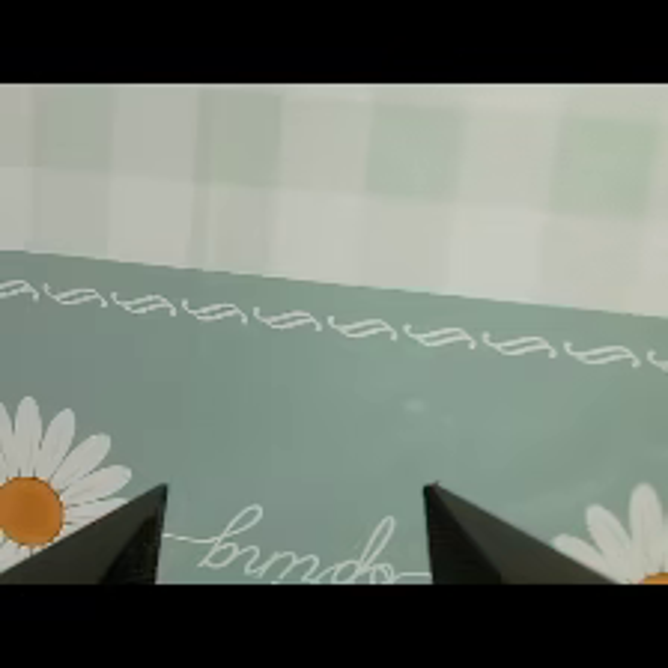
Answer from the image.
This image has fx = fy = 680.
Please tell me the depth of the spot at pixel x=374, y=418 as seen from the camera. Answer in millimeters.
Depth: 324 mm.
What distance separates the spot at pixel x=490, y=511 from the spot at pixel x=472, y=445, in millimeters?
I'd say 34 mm.
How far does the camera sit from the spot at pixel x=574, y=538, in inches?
It's 12.6 in away.
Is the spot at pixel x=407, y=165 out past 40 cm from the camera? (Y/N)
N
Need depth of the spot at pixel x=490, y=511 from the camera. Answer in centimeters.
Approximately 32.5 cm.
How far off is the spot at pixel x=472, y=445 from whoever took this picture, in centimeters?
About 32.0 cm.
